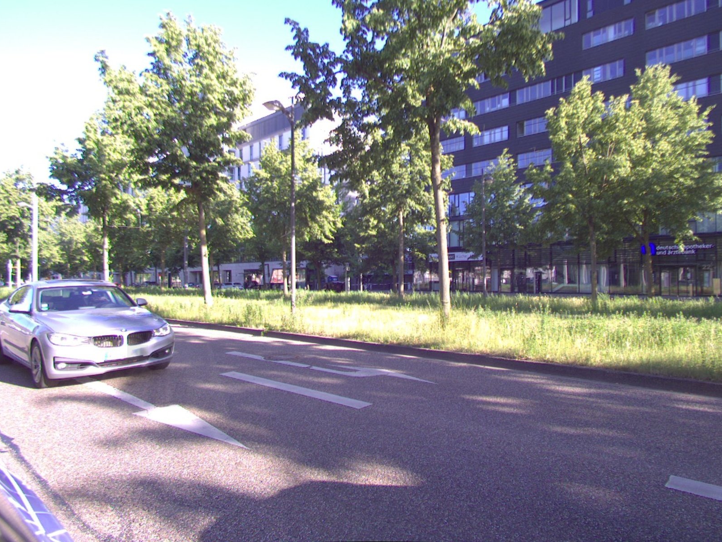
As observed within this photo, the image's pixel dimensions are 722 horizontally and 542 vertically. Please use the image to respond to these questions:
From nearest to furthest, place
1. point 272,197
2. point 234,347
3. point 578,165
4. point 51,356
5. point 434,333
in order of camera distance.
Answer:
point 51,356, point 434,333, point 234,347, point 578,165, point 272,197

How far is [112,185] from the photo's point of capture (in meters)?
23.1

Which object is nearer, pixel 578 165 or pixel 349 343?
pixel 349 343

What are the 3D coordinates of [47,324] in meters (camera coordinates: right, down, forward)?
(-4.55, 0.76, 6.72)

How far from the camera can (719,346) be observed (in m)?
6.77

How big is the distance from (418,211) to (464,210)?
33.4 metres

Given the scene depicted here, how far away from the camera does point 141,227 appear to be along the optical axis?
4582cm

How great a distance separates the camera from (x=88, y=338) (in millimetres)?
6853

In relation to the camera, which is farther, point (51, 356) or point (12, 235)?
point (12, 235)

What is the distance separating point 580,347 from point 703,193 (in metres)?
24.6

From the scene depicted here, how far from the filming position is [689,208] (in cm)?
2309

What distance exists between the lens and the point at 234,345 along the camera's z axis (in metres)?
10.1

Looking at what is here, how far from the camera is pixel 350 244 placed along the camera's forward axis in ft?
132

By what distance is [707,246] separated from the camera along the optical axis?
34.4 m

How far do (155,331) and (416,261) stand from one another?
3248cm

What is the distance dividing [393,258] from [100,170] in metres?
21.8

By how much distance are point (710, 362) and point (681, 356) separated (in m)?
0.38

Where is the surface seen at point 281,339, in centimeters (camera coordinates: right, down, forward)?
(-191, 162, 1101)

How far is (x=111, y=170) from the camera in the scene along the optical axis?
21716mm

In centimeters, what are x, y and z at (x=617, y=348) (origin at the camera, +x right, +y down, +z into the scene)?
(394, 116, 678)

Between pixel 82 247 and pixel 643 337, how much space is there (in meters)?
74.5

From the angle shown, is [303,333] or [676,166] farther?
[676,166]

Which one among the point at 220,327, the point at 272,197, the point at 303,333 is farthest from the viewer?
the point at 272,197
